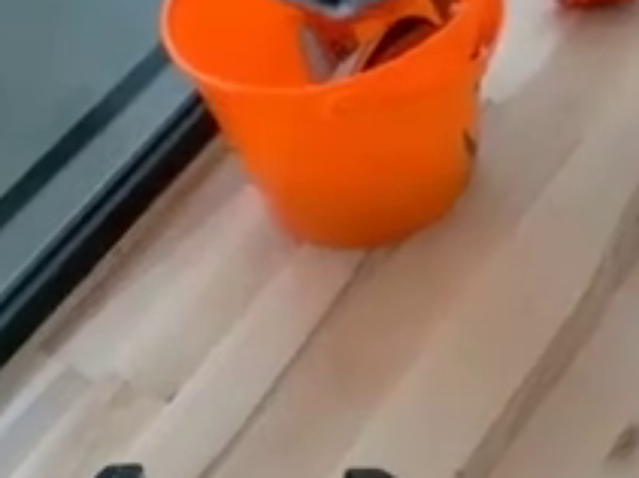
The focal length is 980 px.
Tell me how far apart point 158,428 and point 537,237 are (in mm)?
194

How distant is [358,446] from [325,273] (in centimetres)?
9.9

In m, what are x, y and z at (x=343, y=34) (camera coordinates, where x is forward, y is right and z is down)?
(0.515, 0.010, -0.102)

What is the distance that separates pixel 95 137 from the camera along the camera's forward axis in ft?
6.547

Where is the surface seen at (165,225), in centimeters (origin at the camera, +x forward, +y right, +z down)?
(53.1, -8.5, -0.7)

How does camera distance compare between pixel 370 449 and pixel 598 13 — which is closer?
pixel 370 449

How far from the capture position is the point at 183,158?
558 millimetres

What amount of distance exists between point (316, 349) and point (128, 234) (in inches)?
5.50

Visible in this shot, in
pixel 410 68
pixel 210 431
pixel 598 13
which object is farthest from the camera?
pixel 598 13

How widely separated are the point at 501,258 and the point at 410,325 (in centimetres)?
5.3

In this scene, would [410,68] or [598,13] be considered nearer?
[410,68]

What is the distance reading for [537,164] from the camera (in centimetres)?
50.3

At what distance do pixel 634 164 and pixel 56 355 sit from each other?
29.2 cm

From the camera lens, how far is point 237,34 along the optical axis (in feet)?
1.611

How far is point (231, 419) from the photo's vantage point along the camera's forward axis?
43.9 cm

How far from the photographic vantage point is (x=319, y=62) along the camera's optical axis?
500 millimetres

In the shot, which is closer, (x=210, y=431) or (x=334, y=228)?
(x=210, y=431)

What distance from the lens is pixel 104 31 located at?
7.294 feet

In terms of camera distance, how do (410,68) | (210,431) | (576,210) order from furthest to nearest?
(576,210) → (210,431) → (410,68)

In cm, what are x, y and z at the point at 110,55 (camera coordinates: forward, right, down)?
(216.2, -46.3, -40.2)

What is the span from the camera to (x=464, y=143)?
47.6 cm

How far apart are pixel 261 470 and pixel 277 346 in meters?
0.066

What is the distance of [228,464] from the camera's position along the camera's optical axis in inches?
16.67
